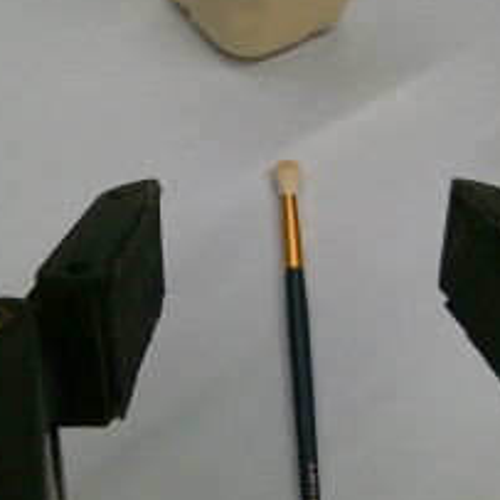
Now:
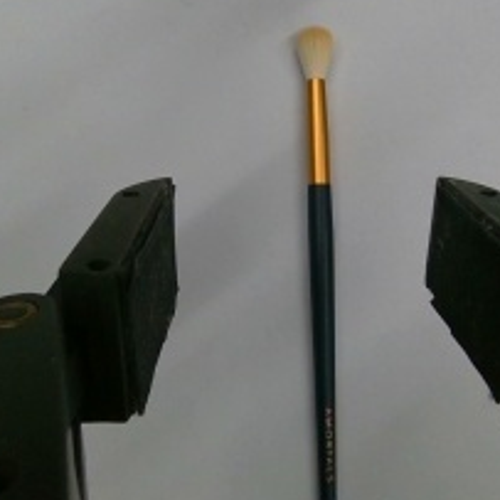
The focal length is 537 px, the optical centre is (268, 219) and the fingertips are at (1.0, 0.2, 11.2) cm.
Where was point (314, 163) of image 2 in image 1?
[289, 252]
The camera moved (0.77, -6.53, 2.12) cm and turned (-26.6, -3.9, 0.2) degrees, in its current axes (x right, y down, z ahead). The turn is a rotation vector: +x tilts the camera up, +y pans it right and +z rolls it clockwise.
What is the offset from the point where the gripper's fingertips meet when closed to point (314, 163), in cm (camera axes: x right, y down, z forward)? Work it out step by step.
Match in image 1: (289, 252)
Lens distortion: small
Without the rotation = (289, 252) rotated by (26.6, 3.9, -0.2) degrees = (329, -11)
Parallax in y = -11 − 163 = -174 px
Pixels from centre = -11 − 219 = -230 px
Depth = (focal length × move down − pixels from centre × move ahead) / parallax = (537 × (-6.53) − (-230) × 2.12) / (-174) = (-3506.61 − (-487.6)) / (-174) = -3019.01 / (-174) = 17.4 cm
Right of the camera = (x − centre x) × depth / focal length = (314 − 268) × 17.4 / 537 = 1.5 cm
Down from the camera = (y − centre y) × depth / focal length = (163 − 219) × 17.4 / 537 = -1.8 cm
Offset = (right, down, depth) − fingertips = (1.5, -1.8, 17.4) − (1.0, 0.2, 11.2) = (0.5, -2.0, 6.2) cm
Between the fingers? no
